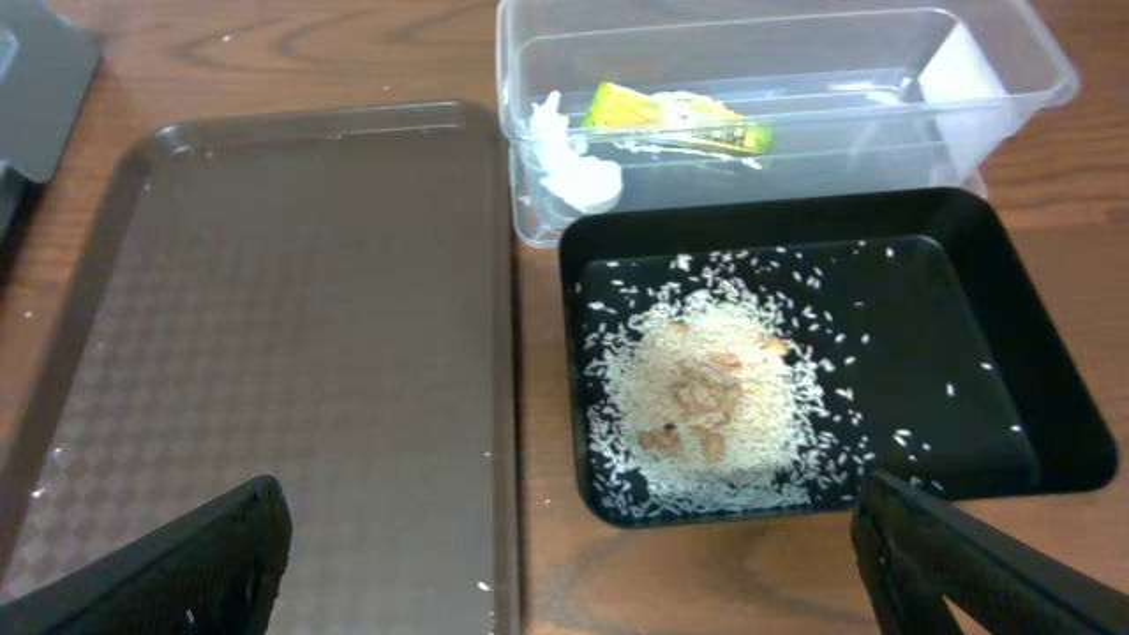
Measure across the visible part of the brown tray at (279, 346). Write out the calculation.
Real size: about 30.4 cm
Edges: (44, 368), (510, 368)
Size in pixels = 510 - 44 = 466 px
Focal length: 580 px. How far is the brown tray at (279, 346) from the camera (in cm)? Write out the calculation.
Depth = focal length * real size / size in pixels = 580 * 30.4 / 466 = 37.8 cm
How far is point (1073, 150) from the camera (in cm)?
41.4
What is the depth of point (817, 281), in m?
0.371
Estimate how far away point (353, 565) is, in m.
0.310
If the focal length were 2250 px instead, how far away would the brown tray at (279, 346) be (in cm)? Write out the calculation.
Depth = focal length * real size / size in pixels = 2250 * 30.4 / 466 = 146.8 cm
